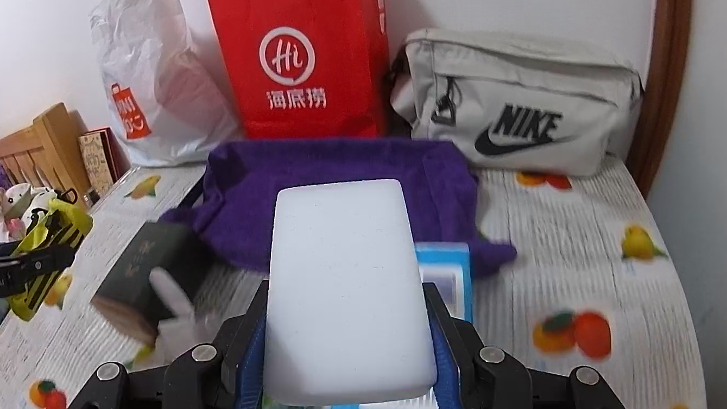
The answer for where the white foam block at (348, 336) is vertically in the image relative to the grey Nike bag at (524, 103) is down.
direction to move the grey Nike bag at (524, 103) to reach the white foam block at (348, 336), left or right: left
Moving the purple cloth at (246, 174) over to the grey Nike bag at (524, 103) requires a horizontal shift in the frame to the right.
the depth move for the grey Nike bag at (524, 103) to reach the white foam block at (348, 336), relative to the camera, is closer
